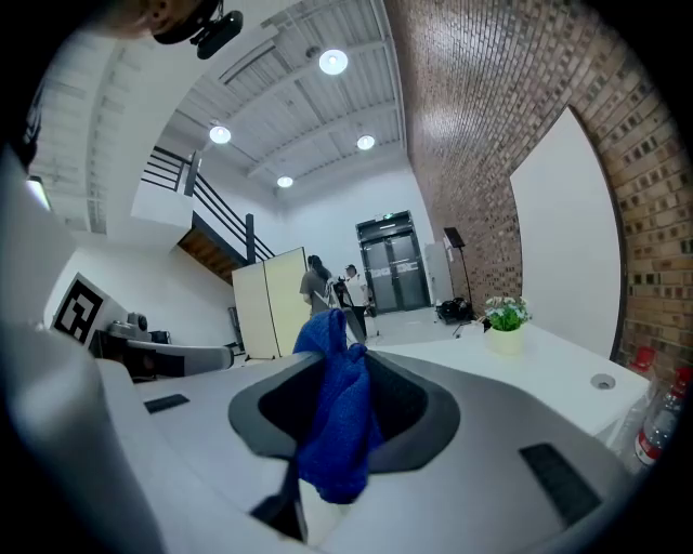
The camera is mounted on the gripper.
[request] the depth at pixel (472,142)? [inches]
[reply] In camera coordinates, pixel (472,142) has a depth of 53.8in.
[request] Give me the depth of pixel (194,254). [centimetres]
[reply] From the viewpoint of this photo, pixel (194,254) is 314.9cm away.
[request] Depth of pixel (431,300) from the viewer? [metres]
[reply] The camera sees pixel (431,300) at a depth of 4.928m.
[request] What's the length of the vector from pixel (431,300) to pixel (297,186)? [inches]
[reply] Straight-line distance, pixel (431,300) to pixel (297,186): 268.8in.
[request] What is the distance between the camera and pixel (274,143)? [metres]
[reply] The range from the camera to pixel (274,143) is 4.275m.
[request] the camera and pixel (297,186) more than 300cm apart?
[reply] Yes
